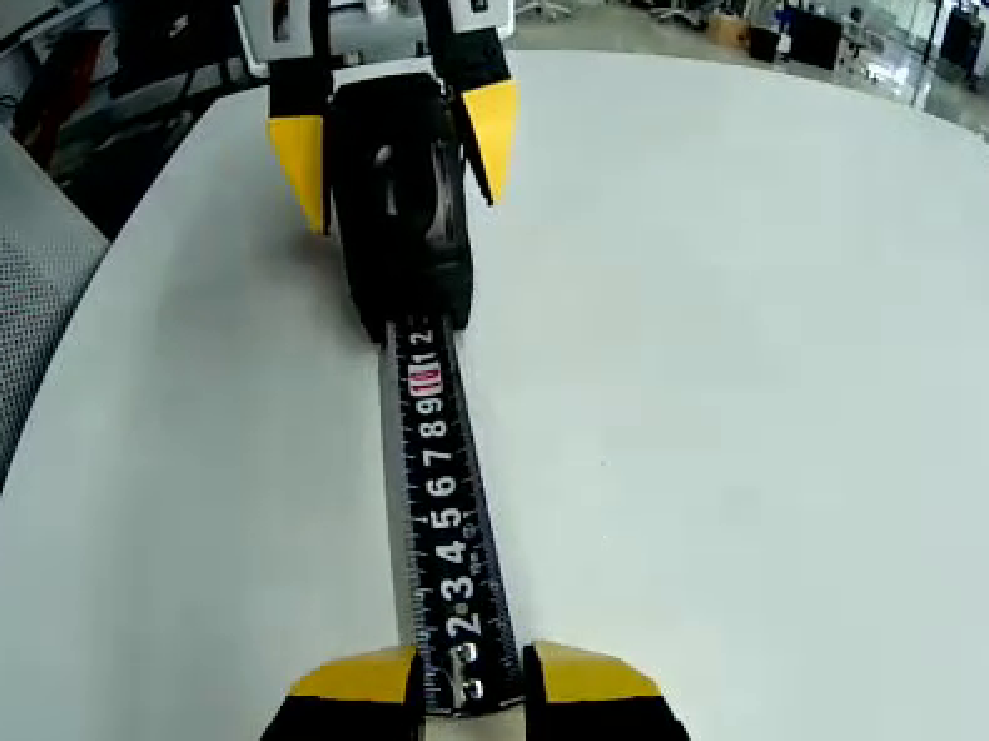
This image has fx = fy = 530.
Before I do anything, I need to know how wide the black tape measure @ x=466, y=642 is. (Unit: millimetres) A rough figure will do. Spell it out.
Twenty-three millimetres.
